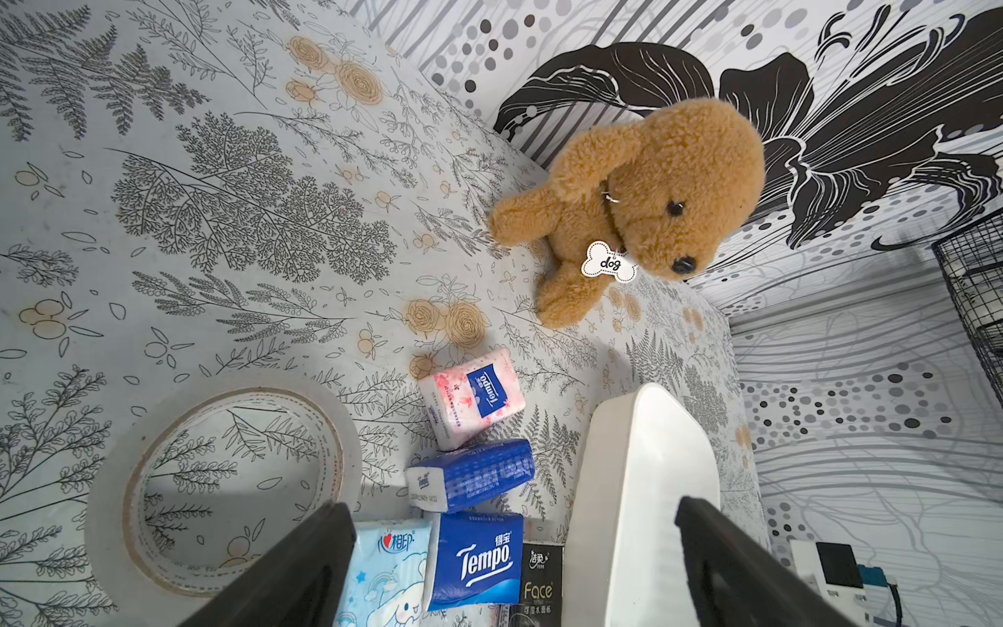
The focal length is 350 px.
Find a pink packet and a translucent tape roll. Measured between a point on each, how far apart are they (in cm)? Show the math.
Pink packet: at (471, 395), depth ≈ 26.3 cm
Translucent tape roll: at (217, 473), depth ≈ 18.5 cm
Difference in the image plane ≈ 12.8 cm
Depth difference = 26.3 - 18.5 = 7.8 cm
Total distance = sqrt(difference in the image plane^2 + depth difference^2) = sqrt(12.8^2 + 7.8^2) = 15.0 cm
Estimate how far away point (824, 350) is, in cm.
66.2
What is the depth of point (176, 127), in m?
0.216
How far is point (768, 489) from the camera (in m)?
0.662
